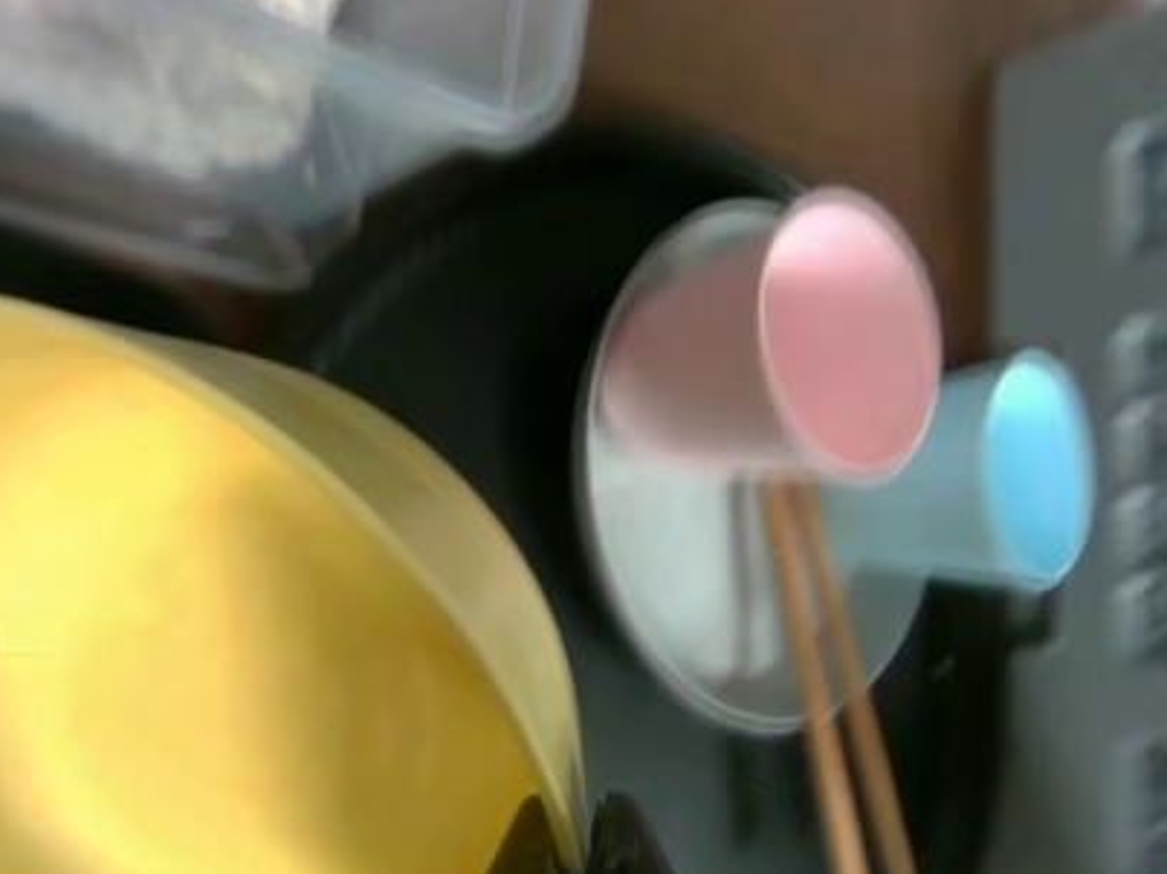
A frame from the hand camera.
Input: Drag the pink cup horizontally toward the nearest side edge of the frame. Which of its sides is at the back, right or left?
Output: Left.
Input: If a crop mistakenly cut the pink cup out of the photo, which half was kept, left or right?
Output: Left.
